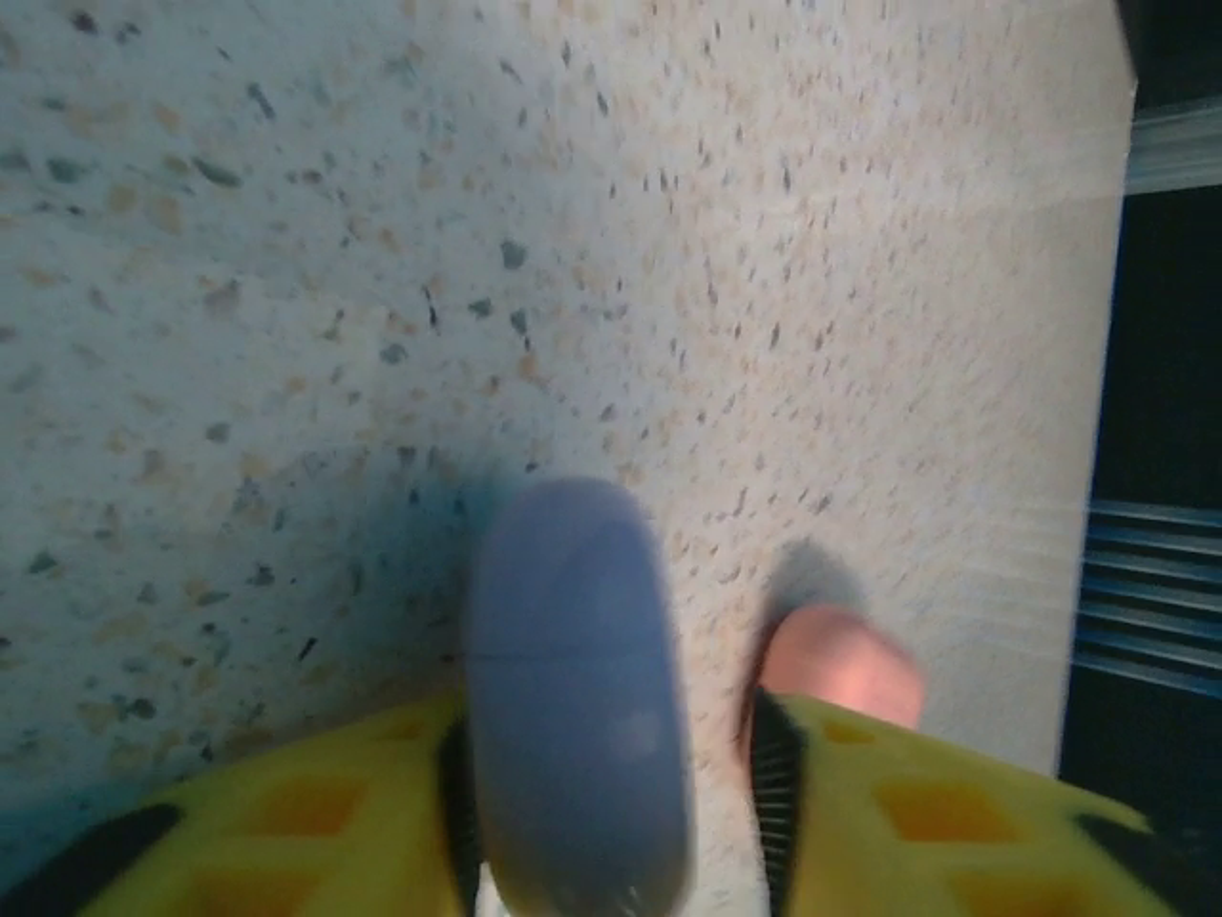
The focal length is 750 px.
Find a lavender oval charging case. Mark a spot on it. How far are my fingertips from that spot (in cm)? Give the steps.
Where the fingertips would meet: at (620, 730), depth ≈ 9.3 cm
Lavender oval charging case: at (575, 669), depth ≈ 7.8 cm
Ahead = object depth - fingertip depth = 7.8 - 9.3 = -1.5 cm
Right of the fingertips ≈ -0.5 cm
Down from the fingertips ≈ -1.2 cm
Total distance = sqrt(ahead^2 + right^2 + down^2) = sqrt((-1.5)^2 + (-0.5)^2 + (-1.2)^2) = 2.0 cm
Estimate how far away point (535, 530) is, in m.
0.086
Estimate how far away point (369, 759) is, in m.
0.074
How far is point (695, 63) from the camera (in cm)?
12.5
